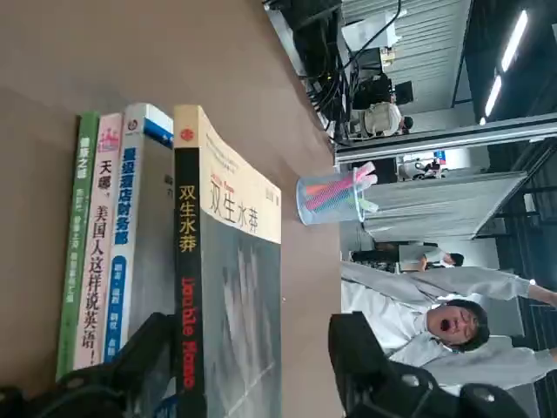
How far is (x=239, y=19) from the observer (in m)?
0.40

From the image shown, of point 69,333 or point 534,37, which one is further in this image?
point 534,37

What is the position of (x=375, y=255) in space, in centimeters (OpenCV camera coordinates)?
(151.3, 69.0, 539.9)

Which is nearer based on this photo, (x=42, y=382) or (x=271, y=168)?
(x=42, y=382)

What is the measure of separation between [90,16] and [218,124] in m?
0.15

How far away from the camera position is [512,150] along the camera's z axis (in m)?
5.04

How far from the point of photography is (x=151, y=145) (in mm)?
175

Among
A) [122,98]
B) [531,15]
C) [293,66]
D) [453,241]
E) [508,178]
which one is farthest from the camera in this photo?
[453,241]

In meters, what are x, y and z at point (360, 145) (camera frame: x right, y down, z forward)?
(0.204, -0.171, 0.862)

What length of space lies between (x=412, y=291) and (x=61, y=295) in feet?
3.82

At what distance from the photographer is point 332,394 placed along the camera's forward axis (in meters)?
0.65

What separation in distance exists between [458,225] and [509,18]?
123.11 inches

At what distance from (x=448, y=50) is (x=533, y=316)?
14.567 ft

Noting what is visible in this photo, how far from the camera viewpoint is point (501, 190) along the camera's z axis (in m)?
4.76

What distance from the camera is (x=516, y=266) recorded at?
18.616 feet

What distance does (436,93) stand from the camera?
6063 mm

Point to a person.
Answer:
[419,313]

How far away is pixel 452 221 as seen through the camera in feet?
18.48
